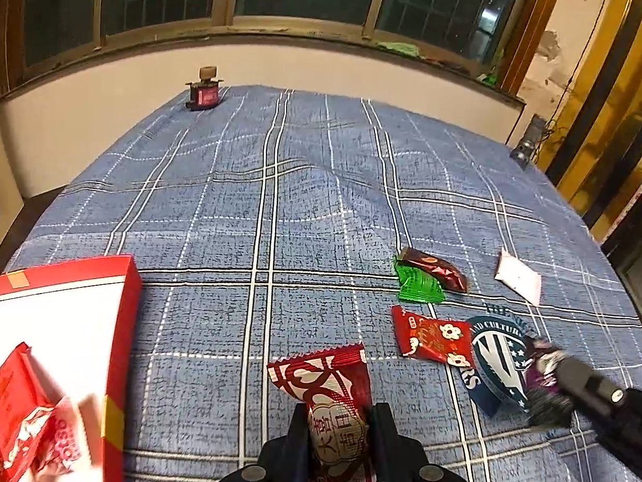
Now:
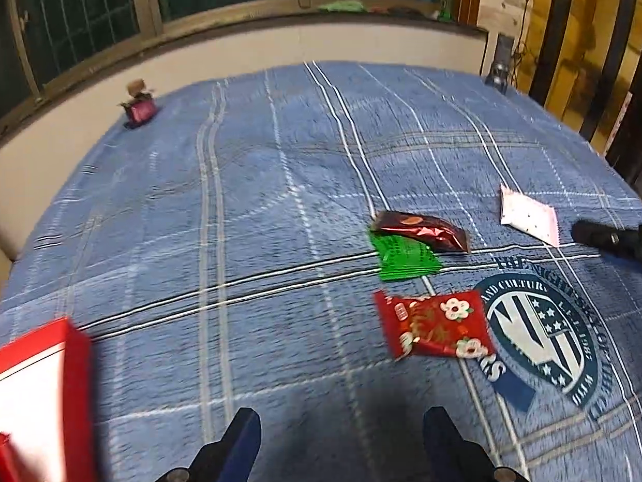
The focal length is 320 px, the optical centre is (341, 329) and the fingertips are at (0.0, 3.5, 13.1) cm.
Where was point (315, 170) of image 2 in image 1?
[360, 200]
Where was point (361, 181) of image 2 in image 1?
[393, 219]
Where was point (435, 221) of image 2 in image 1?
[447, 265]
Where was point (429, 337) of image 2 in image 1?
[429, 345]
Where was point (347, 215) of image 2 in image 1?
[380, 243]
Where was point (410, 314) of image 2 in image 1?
[418, 326]
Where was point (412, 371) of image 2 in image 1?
[410, 369]
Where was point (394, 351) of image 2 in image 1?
[402, 350]
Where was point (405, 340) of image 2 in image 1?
[413, 343]
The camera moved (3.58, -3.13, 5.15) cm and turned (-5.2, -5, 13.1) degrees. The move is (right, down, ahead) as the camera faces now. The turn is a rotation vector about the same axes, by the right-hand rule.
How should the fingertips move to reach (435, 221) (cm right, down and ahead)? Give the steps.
Same point in image 1: (447, 265)
Lens distortion: small
With the camera's turn undone = (447, 265) rotated by (5.2, 5, -13.1) degrees = (460, 205)
Parallax in x = 460 - 435 = 25 px
Pixels from centre = 460 - 341 = 119 px
Depth = (focal length · move right - pixels from centre · move ahead) / parallax = (320 · 3.58 - 119 · 5.15) / 25 = (1145.6 - 612.85) / 25 = 532.75 / 25 = 21.3 cm
Right of the camera ≈ 6.8 cm
Down from the camera ≈ -7.7 cm
From the fingertips = (right, down, depth) - fingertips = (6.8, -7.7, 21.3) - (0.0, 3.5, 13.1) = (6.8, -11.2, 8.2) cm
Between the fingers? no
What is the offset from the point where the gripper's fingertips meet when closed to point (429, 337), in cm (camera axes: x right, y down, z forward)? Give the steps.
Same point in image 1: (429, 345)
Lens distortion: small
With the camera's turn undone = (429, 345) rotated by (5.2, 5, -13.1) degrees = (458, 292)
Parallax in y = 292 - 337 = -45 px
Pixels from centre = 292 - 329 = -37 px
Depth = (focal length · move down - pixels from centre · move ahead) / parallax = (320 · (-3.13) - (-37) · 5.15) / (-45) = (-1001.6 - (-190.55)) / (-45) = -811.05 / (-45) = 18.0 cm
Right of the camera ≈ 5.1 cm
Down from the camera ≈ 0.4 cm
From the fingertips = (right, down, depth) - fingertips = (5.1, 0.4, 18.0) - (0.0, 3.5, 13.1) = (5.1, -3.1, 4.9) cm
Between the fingers? no
